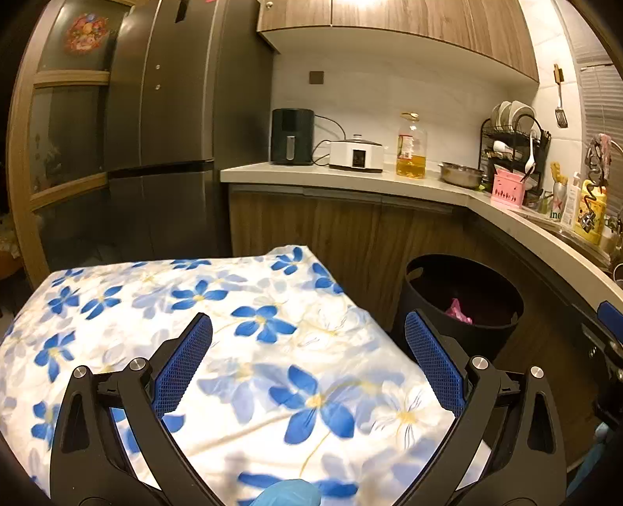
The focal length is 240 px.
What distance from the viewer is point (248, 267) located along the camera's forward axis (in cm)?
51.0

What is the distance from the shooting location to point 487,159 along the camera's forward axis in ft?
3.554

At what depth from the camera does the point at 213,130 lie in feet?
2.530

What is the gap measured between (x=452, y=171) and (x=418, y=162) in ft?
0.659

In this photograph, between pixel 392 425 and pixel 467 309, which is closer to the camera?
pixel 392 425

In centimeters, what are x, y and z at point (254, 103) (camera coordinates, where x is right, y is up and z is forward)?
(-29.4, 76.5, 103.1)

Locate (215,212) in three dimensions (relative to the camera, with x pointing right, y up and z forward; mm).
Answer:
(-386, 163, 896)

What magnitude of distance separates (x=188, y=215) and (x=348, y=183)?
62.9 centimetres

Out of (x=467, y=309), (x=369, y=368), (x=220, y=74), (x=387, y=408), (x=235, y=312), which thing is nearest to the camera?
(x=387, y=408)

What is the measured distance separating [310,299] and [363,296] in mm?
652

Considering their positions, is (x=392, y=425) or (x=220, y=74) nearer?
(x=392, y=425)

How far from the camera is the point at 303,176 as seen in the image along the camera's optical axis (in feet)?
2.759

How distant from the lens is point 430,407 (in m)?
0.206

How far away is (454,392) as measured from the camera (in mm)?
62

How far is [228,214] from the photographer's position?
999mm

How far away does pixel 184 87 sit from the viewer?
64.0cm

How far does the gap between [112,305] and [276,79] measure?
1.448 metres

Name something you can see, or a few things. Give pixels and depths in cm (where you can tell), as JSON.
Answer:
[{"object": "flowered cloth", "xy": [263, 323], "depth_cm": 33.4}, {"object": "pink trash", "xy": [458, 312]}]
